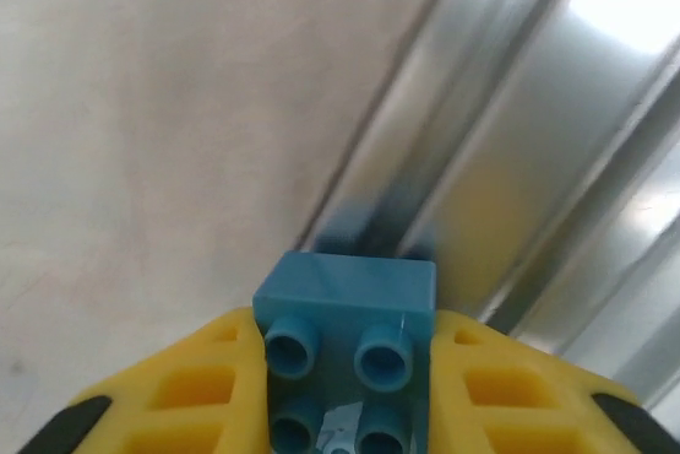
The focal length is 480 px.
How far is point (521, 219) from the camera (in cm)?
9.5
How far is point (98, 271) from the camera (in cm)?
11.9
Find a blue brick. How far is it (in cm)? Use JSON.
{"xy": [346, 322], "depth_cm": 8.1}
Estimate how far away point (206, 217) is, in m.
0.11
